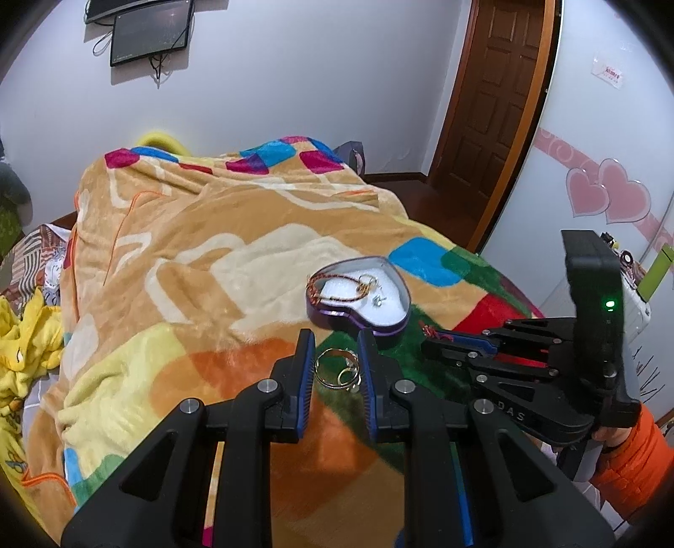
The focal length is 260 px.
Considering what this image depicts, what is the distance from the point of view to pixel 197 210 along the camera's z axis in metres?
0.33

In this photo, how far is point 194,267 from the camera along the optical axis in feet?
0.91

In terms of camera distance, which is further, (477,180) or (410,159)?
(410,159)

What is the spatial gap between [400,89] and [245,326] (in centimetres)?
190.2

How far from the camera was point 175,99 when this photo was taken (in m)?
0.88

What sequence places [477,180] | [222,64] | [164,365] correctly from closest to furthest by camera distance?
[164,365]
[222,64]
[477,180]

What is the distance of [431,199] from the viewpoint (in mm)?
1969

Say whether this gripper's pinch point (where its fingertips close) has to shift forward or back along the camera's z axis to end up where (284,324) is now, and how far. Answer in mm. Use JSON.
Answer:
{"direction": "forward", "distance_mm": 106}

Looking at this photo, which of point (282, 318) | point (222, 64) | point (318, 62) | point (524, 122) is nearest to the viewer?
point (282, 318)

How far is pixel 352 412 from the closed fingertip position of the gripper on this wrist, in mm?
87

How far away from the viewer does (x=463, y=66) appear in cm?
135.8

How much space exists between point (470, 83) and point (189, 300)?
2204mm

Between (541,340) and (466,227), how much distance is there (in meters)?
1.82

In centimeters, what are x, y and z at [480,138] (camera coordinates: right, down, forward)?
(106.8, -99.6, 153.2)

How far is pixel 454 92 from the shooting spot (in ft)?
5.06

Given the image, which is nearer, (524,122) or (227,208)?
(227,208)

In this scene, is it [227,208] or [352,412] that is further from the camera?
[227,208]

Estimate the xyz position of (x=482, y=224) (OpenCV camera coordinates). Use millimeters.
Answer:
(733, -240, 1147)

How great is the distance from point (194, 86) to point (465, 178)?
1.95 metres

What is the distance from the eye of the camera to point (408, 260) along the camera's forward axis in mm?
343

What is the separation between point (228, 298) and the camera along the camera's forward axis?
9.99 inches

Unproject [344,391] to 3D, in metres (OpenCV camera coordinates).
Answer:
(0.005, 0.097, 0.193)

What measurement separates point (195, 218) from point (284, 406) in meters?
0.34

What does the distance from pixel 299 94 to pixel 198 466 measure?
1.58 meters

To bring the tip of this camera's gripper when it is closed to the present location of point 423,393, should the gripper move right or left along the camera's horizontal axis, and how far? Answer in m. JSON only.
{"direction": "right", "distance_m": 0.028}

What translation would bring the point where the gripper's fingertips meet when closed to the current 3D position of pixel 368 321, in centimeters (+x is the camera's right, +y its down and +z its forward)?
(2.6, 0.7, 8.7)

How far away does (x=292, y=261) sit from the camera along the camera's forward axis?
31.8cm
